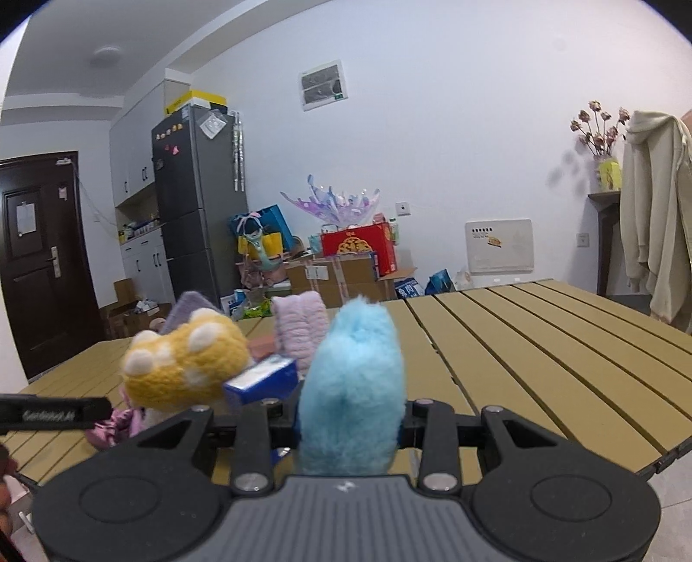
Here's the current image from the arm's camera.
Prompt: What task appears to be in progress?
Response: Picking up or moving soft items

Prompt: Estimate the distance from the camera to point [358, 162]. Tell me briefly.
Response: The image puts point [358, 162] at a depth of 7 ft.

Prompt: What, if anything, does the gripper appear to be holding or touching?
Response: The gripper appears to be holding a fluffy, light blue object between its jaws.

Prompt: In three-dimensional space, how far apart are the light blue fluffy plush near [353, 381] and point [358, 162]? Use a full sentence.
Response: The distance of the light blue fluffy plush near [353, 381] from point [358, 162] is about 7 ft.

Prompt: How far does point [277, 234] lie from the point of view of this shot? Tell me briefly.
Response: Looking through the camera, point [277, 234] is about 7 ft away.

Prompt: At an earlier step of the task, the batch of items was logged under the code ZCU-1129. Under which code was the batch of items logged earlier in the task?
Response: The batch of items was logged under the code ZCU-1129.

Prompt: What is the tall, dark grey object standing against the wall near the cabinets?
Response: A refrigerator

